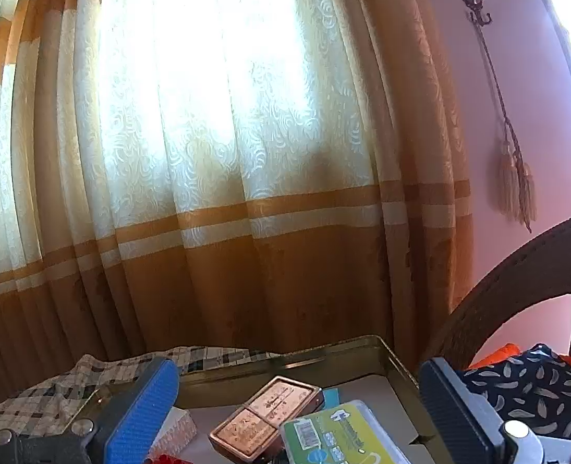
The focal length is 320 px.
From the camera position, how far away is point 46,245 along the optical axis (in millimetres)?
598

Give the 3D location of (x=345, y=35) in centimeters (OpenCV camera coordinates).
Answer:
(9.3, -32.3, 44.6)

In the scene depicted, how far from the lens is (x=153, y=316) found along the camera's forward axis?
23.87 inches

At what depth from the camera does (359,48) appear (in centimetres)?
43.4

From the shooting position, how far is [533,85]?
1.687 ft

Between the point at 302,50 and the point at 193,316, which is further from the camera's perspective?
the point at 193,316

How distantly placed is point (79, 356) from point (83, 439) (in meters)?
0.79

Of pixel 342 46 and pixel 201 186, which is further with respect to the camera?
pixel 201 186

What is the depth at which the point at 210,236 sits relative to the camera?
0.57m

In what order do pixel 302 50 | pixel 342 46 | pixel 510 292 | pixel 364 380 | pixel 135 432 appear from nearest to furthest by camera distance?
1. pixel 135 432
2. pixel 364 380
3. pixel 510 292
4. pixel 342 46
5. pixel 302 50

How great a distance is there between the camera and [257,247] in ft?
1.78

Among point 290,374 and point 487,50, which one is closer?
point 290,374

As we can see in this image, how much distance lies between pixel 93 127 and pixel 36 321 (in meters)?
0.56

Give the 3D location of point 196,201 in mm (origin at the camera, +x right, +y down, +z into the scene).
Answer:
(-157, -56, 555)

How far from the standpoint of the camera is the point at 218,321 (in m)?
0.58

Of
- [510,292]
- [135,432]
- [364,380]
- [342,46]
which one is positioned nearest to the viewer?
[135,432]

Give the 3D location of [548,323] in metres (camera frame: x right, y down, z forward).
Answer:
(0.596, 0.186, 0.522)

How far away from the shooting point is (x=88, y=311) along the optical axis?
64.6cm

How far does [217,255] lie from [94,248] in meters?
0.32

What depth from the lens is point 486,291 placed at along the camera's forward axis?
1.321 feet

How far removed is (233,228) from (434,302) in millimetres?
370

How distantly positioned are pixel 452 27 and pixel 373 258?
0.55 meters

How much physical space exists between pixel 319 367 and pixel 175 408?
134mm
